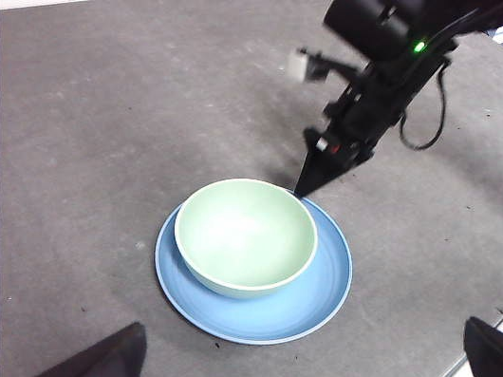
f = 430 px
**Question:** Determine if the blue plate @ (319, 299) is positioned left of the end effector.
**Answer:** no

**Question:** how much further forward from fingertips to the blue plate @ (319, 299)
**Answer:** 289 mm

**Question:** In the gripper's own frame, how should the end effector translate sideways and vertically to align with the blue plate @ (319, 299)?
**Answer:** 12 mm right, then 155 mm down

